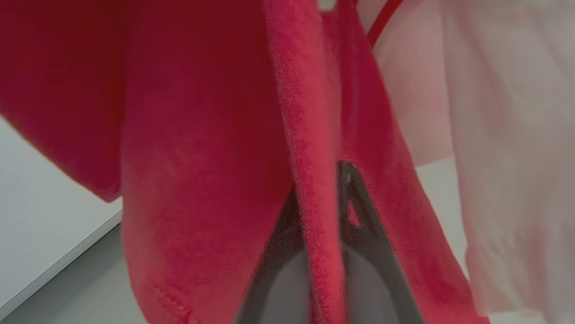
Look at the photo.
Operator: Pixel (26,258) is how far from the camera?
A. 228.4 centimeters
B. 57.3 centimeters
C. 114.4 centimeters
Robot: B. 57.3 centimeters
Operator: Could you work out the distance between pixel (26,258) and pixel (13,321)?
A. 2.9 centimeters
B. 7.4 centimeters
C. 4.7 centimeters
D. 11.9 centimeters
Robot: D. 11.9 centimeters
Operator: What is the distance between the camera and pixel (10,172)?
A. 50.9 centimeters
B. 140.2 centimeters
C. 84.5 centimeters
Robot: A. 50.9 centimeters
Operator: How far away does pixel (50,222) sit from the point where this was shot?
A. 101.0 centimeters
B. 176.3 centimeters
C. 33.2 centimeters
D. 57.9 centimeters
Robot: D. 57.9 centimeters
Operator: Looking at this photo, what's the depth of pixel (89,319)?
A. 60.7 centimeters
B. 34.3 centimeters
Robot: A. 60.7 centimeters
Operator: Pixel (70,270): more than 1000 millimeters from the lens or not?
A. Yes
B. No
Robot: B. No
